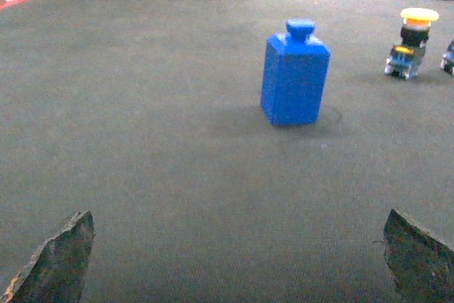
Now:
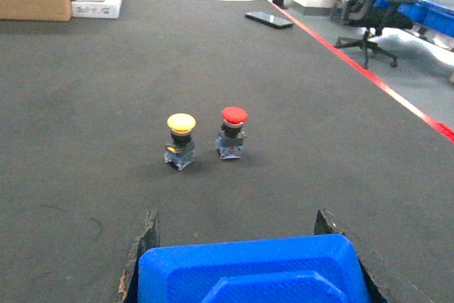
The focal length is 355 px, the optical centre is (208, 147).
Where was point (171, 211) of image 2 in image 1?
[418, 107]
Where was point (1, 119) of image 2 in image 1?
[186, 39]
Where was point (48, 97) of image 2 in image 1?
[225, 30]
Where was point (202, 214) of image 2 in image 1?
out of view
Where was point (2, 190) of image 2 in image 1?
[211, 79]
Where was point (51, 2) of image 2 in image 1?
out of view
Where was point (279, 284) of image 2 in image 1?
moved
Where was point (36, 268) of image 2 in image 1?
[279, 134]
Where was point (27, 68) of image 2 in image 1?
[195, 15]
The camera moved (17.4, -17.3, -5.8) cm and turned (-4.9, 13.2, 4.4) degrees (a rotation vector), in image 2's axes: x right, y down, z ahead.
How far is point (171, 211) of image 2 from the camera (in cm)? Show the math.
In image 1: (418, 107)
Lens distortion: small
Corrected for the turn = (418, 107) rotated by (4.9, -13.2, -4.4) degrees = (317, 70)
Shift in x = 317 - 171 = 146 px
Pixels from centre = 317 - 208 = 109 px
Depth = (focal length × move right - pixels from centre × move ahead) / shift = (355 × 17.4 - 109 × (-5.8)) / 146 = (6177 - (-632.2)) / 146 = 6809.2 / 146 = 46.6 cm
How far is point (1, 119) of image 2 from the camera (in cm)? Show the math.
In image 1: (186, 39)
Lens distortion: small
Corrected for the turn = (186, 39) rotated by (4.9, -13.2, -4.4) degrees = (89, 4)
Shift in y = 4 - 119 = -115 px
Pixels from centre = 4 - 147 = -143 px
Depth = (focal length × move down - pixels from centre × move ahead) / shift = (355 × (-17.3) - (-143) × (-5.8)) / (-115) = (-6141.5 - 829.4) / (-115) = -6970.9 / (-115) = 60.6 cm
